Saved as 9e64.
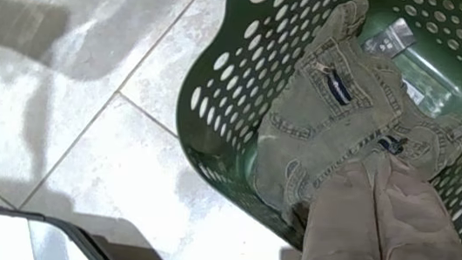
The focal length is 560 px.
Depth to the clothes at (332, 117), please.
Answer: 71.3 cm.
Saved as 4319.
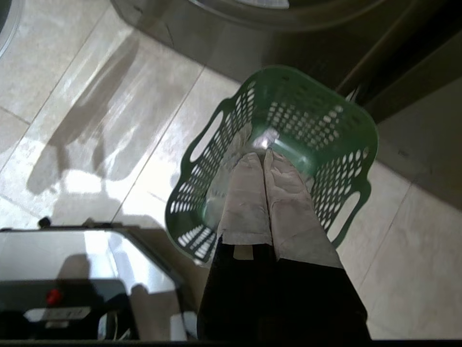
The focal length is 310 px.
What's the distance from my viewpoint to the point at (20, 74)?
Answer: 87.1 cm.
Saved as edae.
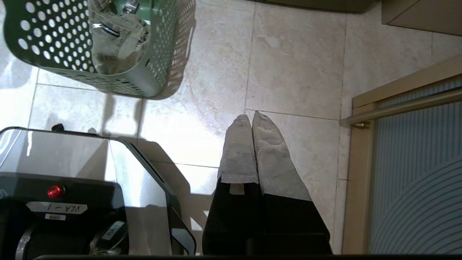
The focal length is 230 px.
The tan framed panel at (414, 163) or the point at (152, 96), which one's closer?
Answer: The tan framed panel at (414, 163).
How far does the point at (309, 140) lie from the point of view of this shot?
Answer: 78.6 cm.
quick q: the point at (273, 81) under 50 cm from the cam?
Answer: No.
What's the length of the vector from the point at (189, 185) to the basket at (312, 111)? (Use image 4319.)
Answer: 29.7 cm.
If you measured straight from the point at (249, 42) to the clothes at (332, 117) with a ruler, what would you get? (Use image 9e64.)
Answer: 22.1 cm.
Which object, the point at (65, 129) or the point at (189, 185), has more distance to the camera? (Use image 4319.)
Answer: The point at (65, 129).
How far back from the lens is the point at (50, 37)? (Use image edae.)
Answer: 53.9 cm.
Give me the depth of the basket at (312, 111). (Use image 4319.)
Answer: 64.6 cm.
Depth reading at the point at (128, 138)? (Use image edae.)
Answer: 73.9 cm.
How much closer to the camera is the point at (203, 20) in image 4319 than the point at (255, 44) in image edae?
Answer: 16.0 cm.
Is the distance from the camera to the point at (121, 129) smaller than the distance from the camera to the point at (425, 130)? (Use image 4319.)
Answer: No.
